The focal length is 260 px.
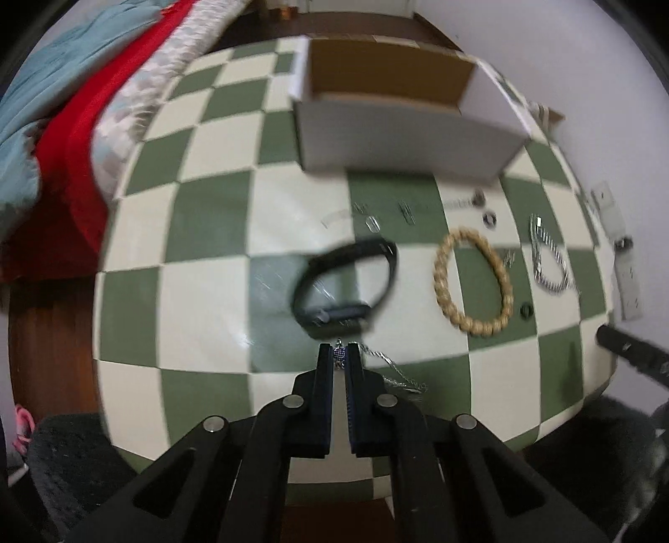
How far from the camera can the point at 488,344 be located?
0.165 meters

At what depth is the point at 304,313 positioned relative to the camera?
166 millimetres

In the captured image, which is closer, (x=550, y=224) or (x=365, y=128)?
(x=365, y=128)

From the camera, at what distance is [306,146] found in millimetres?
185

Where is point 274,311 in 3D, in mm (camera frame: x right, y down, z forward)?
(-41, 19, 167)

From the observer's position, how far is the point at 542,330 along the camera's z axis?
0.168 metres

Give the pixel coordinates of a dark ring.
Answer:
[525,311]

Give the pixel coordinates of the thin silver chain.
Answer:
(393, 374)

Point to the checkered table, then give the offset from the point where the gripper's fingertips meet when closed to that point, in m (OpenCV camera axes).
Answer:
(200, 300), offset (-0.098, -0.022, 0.036)

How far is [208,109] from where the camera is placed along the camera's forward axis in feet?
0.717

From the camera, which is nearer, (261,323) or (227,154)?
(261,323)

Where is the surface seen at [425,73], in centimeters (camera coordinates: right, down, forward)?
(10.0, -23.5, 20.2)

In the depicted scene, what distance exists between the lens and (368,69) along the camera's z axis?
20.5 centimetres

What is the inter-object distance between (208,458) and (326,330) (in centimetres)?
12.2

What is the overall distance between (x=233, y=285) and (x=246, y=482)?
147mm

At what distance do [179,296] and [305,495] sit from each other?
0.173 metres

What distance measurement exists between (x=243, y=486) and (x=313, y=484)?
0.454ft

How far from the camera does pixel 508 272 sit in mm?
179

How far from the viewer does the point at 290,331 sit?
164 millimetres

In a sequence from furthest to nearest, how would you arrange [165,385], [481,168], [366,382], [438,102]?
[438,102] → [481,168] → [165,385] → [366,382]
